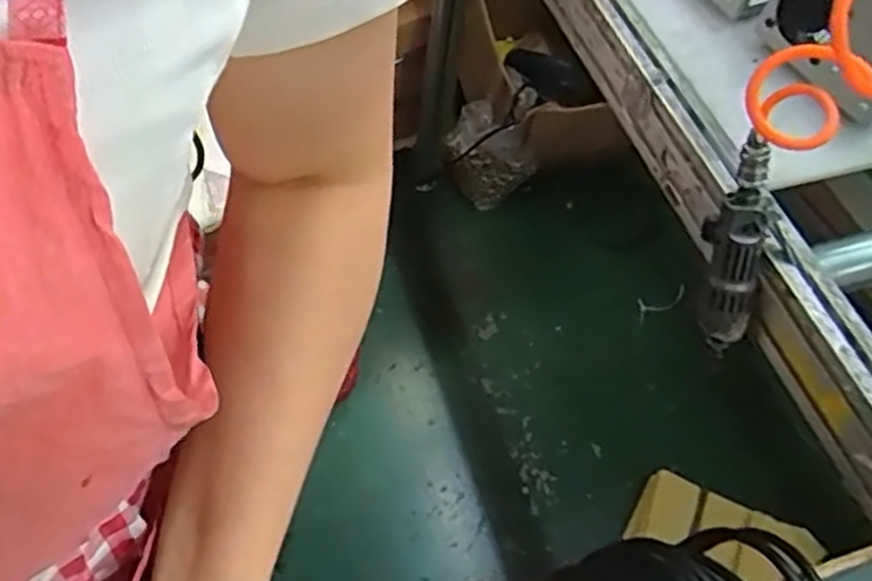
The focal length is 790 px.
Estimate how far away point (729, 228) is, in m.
0.67
